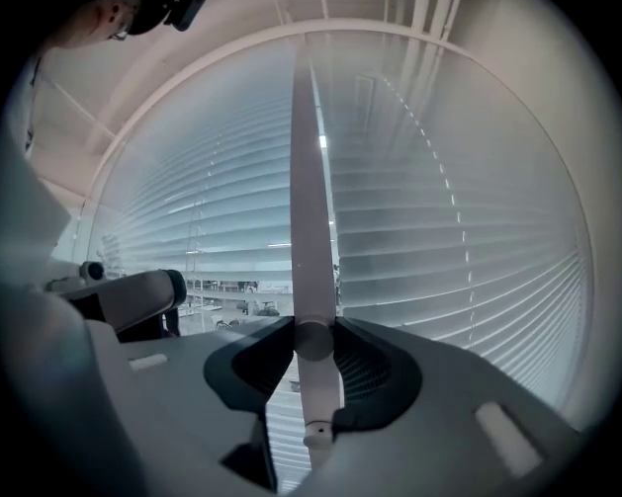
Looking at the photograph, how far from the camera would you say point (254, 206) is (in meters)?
0.174

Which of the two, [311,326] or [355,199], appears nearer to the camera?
[311,326]

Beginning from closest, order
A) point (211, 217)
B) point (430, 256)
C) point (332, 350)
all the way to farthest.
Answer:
point (332, 350)
point (430, 256)
point (211, 217)

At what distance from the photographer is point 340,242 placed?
0.146m

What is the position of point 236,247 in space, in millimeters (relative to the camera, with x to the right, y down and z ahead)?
(-89, -1, 169)

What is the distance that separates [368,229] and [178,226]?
0.275 metres

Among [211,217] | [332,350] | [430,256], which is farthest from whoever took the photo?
[211,217]

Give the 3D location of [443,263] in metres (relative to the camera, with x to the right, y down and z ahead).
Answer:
(0.142, 0.017, 0.128)

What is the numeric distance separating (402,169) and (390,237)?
0.289 ft

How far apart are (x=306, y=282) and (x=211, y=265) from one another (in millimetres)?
140

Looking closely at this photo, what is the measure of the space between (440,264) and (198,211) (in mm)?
319

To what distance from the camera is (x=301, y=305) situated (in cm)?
10.4

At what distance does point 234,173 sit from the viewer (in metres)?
0.189

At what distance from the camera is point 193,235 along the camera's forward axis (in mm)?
183

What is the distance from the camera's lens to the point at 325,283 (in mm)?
105

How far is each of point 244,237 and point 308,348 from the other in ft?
0.445

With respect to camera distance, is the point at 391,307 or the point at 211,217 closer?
the point at 391,307

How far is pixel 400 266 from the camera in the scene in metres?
0.135

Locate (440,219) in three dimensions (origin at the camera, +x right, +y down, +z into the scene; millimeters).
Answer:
(146, -31, 134)

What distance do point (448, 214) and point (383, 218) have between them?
85mm

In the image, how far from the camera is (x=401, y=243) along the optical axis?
0.138 meters

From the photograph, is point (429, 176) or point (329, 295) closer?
point (329, 295)

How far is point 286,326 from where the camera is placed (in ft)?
0.298
